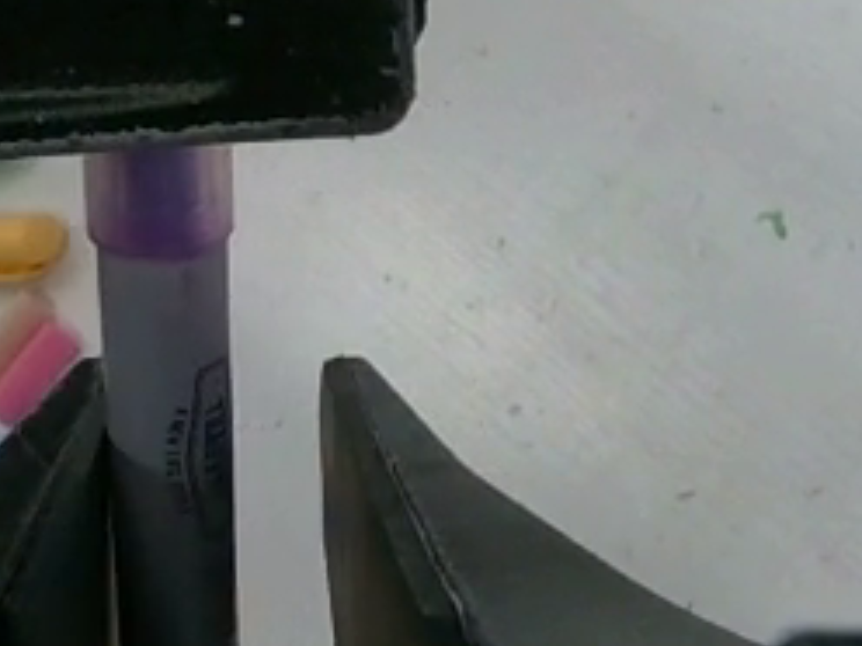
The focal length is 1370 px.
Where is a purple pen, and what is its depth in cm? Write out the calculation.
Location: (158, 203)
Endpoints: (116, 562), (234, 560)
Size in pixels = sqrt((234 - 116)^2 + (562 - 560)^2) = 118 px
Real size: about 1.0 cm
Depth = focal length * real size / size in pixels = 1370 * 1.0 / 118 = 11.6 cm
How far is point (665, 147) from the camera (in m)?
0.345
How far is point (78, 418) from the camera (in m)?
0.119
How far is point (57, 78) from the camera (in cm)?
9.2
